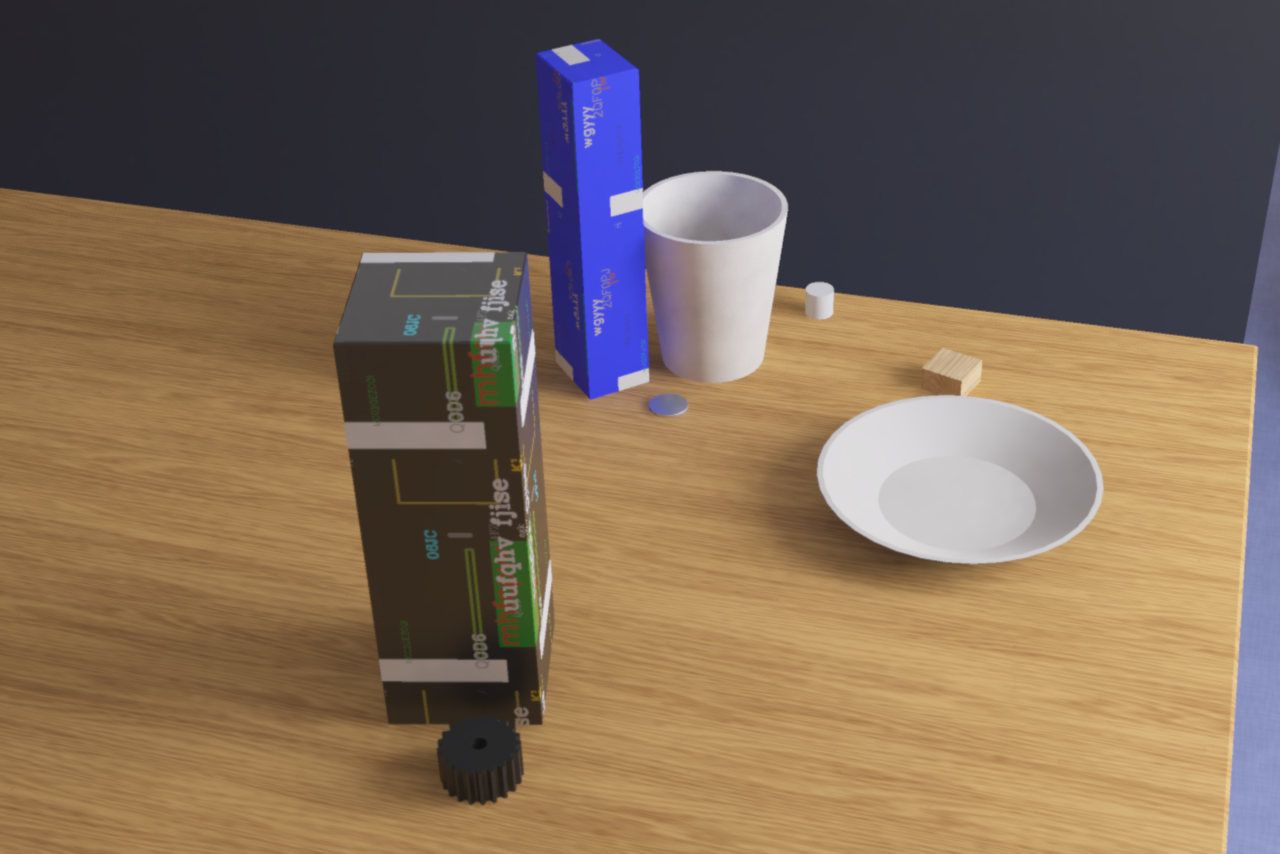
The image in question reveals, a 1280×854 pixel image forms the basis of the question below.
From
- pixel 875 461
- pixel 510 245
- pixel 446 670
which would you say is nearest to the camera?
pixel 446 670

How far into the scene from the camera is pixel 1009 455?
1.01m

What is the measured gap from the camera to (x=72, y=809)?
83.1cm

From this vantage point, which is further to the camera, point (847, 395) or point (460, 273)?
point (847, 395)

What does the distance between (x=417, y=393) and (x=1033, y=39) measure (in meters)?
0.81

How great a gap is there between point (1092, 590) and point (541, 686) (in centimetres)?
28.1

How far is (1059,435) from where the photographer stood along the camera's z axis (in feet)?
3.30

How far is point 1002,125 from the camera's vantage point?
57.40 inches

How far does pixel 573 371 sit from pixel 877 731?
12.92 inches

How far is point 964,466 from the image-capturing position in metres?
1.01

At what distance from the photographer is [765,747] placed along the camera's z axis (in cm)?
84.9

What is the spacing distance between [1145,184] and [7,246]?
2.752ft

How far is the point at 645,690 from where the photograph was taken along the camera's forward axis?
882 mm

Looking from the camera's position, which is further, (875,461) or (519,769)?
(875,461)

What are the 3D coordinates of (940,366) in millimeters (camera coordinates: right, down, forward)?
(172, -35, 1075)

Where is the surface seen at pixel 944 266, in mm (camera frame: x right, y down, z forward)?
(250, -132, 1542)

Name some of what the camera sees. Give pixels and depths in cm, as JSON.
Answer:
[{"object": "cap", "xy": [819, 300], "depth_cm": 114.0}, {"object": "box", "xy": [449, 482], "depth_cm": 78.6}]

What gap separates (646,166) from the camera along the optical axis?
5.157 ft
